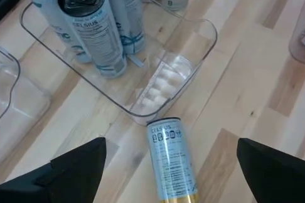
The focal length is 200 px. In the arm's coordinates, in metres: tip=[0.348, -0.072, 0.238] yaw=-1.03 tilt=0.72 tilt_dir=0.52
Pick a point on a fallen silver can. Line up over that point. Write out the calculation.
Fallen silver can: at (171, 166)
Going straight down, the gripper lands at: (158, 175)
Error right in the image ≈ 0.018 m
Error up in the image ≈ 0.010 m
Image right, in the arm's axes = (cos(yaw), sin(yaw)) = (cos(-1.03), sin(-1.03)) = (0.515, -0.857)
Image up, in the arm's axes = (-sin(yaw), cos(yaw)) = (0.857, 0.515)
Move = error right * image right + error up * image up = 0.018 * (0.515, -0.857) + 0.010 * (0.857, 0.515) = (0.018, -0.010) m
Goal = tip + move = (0.348, -0.072) + (0.018, -0.010) = (0.366, -0.082) m
Distance to move = sqrt(0.018^2 + (-0.010)^2) = 0.021 m
Lined up to begin with (within 0.02 m)? 0.021 >= 0.02, so no
